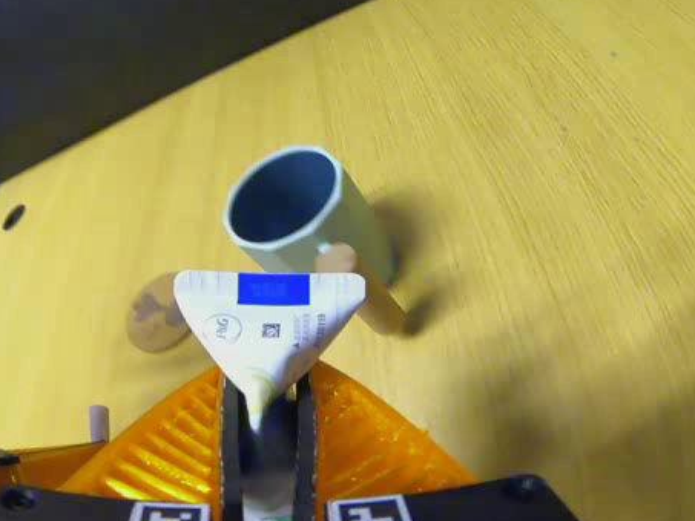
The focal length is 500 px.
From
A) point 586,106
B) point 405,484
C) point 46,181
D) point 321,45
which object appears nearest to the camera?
point 405,484

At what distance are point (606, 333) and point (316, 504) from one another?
0.179 metres

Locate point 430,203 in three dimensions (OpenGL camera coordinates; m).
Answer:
(0.052, 0.039, -0.305)

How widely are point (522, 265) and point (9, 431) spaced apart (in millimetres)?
424

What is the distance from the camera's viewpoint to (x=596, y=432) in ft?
0.614

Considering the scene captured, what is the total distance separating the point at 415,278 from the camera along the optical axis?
0.282 metres

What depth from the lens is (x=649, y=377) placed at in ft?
0.614

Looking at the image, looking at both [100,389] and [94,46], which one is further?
[94,46]

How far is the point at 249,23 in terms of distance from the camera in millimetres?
539

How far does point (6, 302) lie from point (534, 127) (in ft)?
1.855

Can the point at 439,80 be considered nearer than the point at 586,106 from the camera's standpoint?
No

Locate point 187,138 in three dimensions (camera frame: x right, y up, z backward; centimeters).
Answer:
(-17.4, 14.9, -50.4)

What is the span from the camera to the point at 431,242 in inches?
11.38

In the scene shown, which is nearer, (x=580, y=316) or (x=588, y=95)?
(x=580, y=316)

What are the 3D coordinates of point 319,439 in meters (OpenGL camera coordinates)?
(-0.005, -0.046, -0.104)

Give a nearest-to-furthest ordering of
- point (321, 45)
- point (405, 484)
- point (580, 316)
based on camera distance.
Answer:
point (405, 484) → point (580, 316) → point (321, 45)

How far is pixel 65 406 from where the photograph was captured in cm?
33.1

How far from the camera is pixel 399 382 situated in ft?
0.807

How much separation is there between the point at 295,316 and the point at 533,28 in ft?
1.196

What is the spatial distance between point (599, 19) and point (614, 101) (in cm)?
11.3

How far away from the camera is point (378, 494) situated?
3.41 inches

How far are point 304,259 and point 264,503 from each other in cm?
15.8

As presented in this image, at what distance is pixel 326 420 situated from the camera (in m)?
0.113
